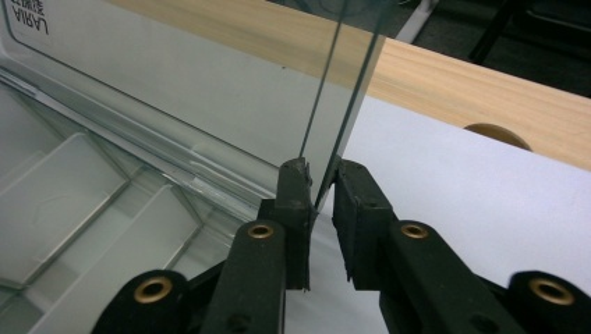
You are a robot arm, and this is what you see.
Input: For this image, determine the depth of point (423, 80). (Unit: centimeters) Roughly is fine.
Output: It's about 23 cm away.
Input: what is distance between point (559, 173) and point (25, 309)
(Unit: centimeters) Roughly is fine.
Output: Close to 26 cm.
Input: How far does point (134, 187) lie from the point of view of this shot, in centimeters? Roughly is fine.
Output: Maybe 16 cm.
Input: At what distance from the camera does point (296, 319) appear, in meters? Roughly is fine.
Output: Its depth is about 0.12 m.
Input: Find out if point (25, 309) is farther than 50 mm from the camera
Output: Yes.
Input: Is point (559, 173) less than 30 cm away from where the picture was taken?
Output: Yes.
